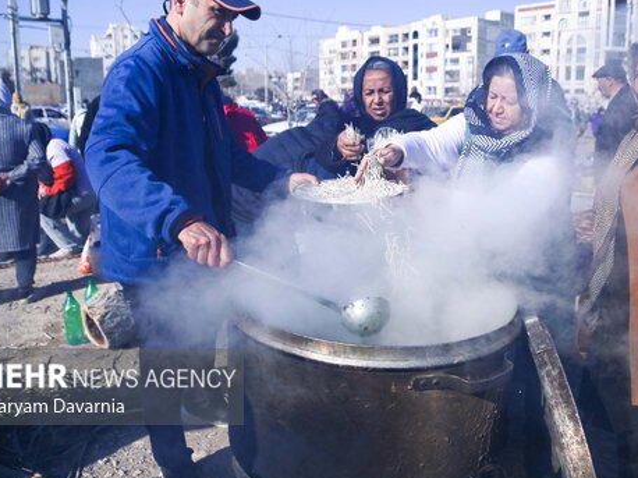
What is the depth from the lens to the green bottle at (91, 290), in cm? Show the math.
Edges: (92, 276), (84, 302)
Actual size across the line of sight ≈ 22.5 cm
Size in the image = √((92 - 84)² + (302 - 276)²) = 27 px
Focal length ≈ 520 px
Depth = focal length × actual size / size in the image = 520 × 22.5 / 27 = 433.3 cm
